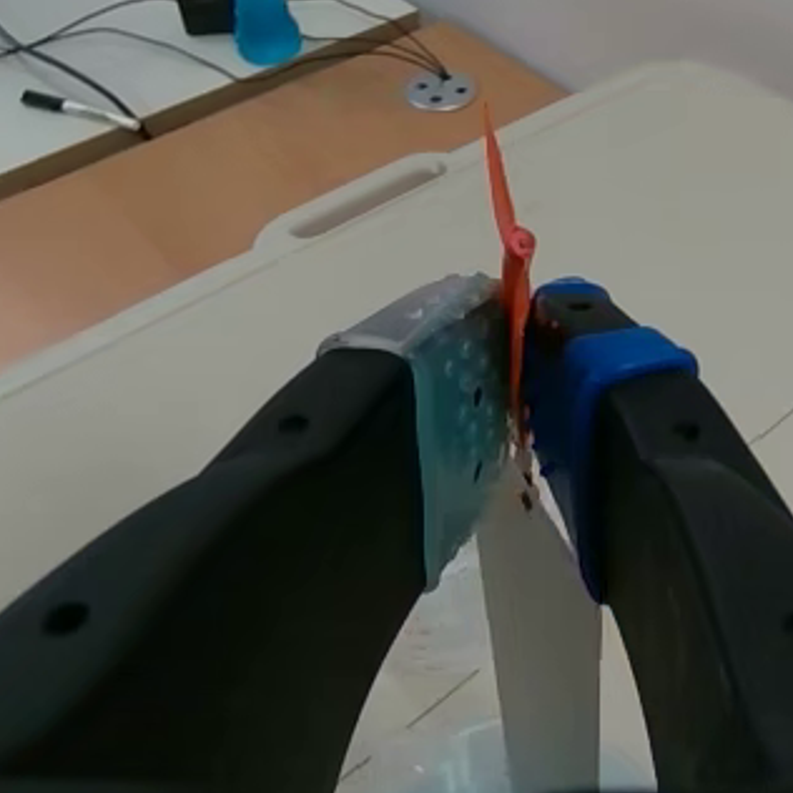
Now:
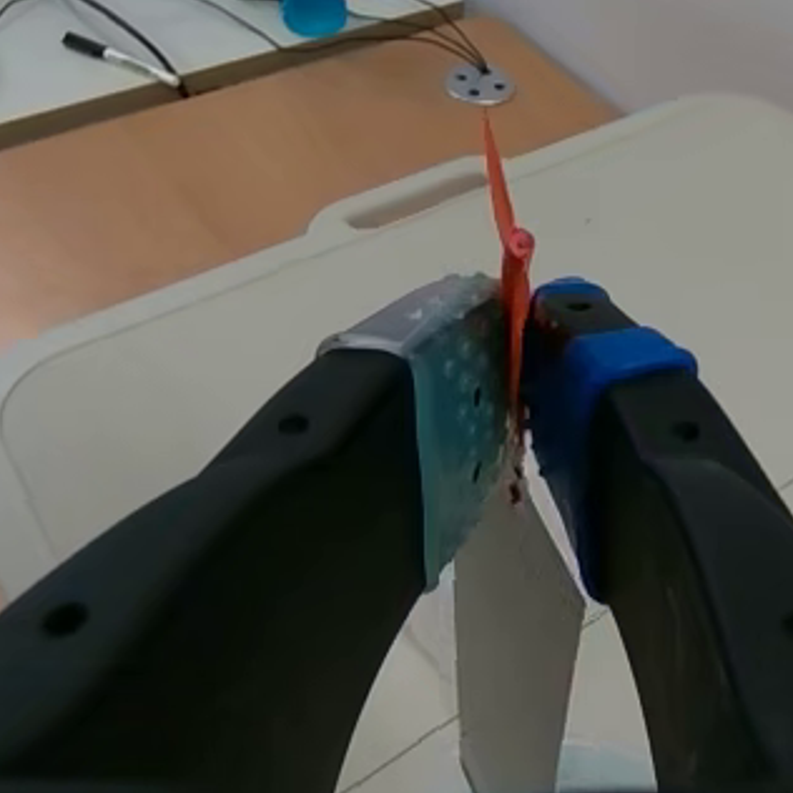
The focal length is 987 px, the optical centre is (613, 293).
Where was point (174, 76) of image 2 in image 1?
[134, 120]
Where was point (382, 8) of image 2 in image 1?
[337, 28]
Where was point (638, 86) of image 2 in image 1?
[598, 71]
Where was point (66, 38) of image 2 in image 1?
[24, 97]
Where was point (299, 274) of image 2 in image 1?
[245, 288]
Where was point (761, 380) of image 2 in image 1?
[727, 337]
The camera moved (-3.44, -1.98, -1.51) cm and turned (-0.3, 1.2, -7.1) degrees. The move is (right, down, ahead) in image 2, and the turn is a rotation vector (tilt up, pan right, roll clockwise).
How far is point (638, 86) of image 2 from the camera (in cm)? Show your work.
Match in image 1: (598, 71)
Lens distortion: small
Corrected for the turn = (598, 71) rotated by (0.3, -1.2, 7.1) degrees = (605, 64)
Parallax in x = 605 - 638 = -33 px
Pixels from centre = 605 - 613 = -8 px
Depth = (focal length × move right - pixels from centre × move ahead) / parallax = (987 × (-3.44) - (-8) × (-1.51)) / (-33) = (-3395.28 - 12.08) / (-33) = -3407.36 / (-33) = 103.3 cm
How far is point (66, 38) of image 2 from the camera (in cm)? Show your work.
Match in image 1: (24, 97)
Lens distortion: too large to triangulate
Depth by eye ≈ 99.2 cm
